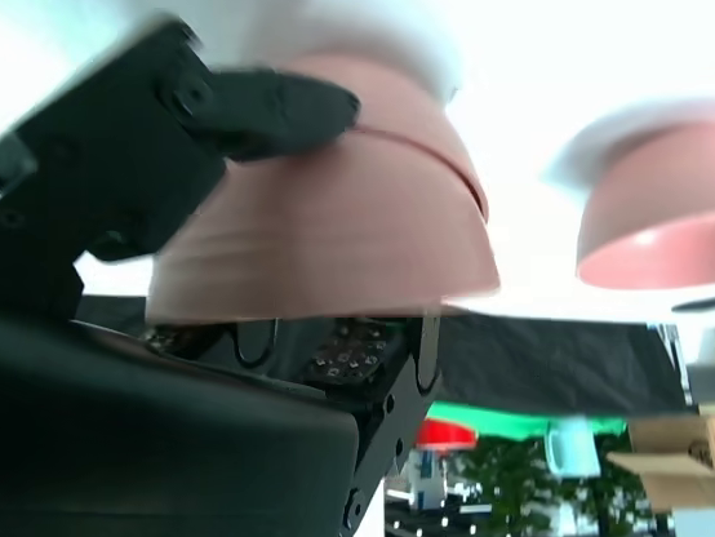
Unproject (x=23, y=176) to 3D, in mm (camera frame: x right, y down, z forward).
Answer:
(-41, -11, 63)

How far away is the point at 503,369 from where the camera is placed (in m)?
0.805

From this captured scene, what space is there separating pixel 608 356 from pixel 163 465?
2.863 feet

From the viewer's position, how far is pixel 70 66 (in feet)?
0.671

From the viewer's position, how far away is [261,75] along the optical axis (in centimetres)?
9.5

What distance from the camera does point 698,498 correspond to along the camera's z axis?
1.624 m

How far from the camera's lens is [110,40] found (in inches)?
7.57

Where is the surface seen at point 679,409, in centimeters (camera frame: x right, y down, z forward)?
(52.6, 23.1, 80.7)

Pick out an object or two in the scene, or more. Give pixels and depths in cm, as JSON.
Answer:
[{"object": "stacked bowls", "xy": [341, 225], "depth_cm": 11.4}]

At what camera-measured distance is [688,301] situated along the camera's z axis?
0.515 metres

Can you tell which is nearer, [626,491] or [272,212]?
[272,212]

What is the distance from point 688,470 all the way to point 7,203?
6.377 feet

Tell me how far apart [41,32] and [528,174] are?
0.796ft

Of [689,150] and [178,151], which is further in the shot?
[689,150]

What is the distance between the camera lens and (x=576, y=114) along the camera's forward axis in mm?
240

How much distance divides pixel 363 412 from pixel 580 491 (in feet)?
13.141

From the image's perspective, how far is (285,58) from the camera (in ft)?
0.657

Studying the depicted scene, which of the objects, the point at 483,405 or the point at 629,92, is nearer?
the point at 629,92
